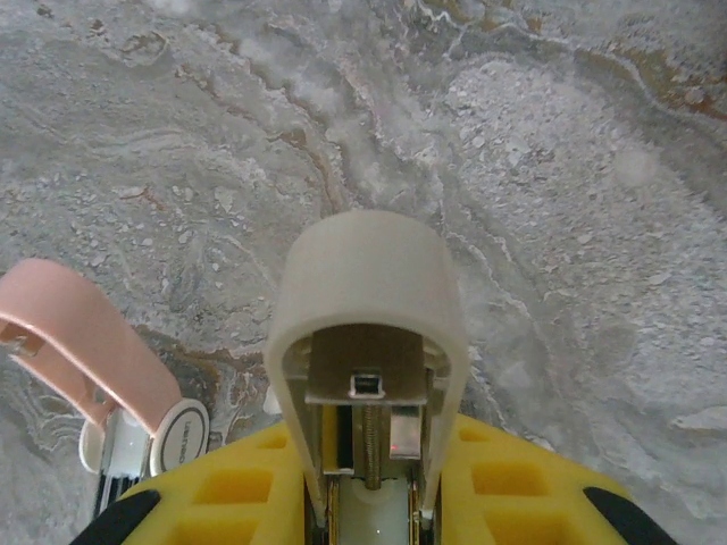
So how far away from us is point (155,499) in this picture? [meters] approx. 0.062 meters
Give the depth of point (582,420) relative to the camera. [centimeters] approx. 12.4 centimeters
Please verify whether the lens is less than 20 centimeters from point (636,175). yes
